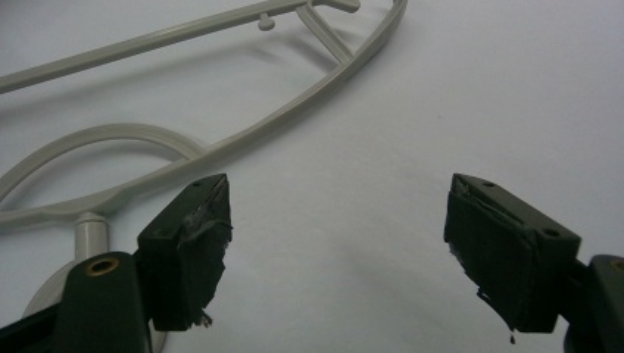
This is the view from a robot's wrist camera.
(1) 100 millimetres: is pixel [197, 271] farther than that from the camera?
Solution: No
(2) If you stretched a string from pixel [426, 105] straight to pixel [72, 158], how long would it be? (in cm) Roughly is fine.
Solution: 21 centimetres
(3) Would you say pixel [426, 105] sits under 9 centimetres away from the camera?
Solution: No
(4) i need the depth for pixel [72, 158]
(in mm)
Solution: 186 millimetres
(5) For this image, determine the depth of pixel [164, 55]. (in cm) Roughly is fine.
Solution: 22 centimetres
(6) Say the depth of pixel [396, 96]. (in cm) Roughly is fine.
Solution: 19 centimetres
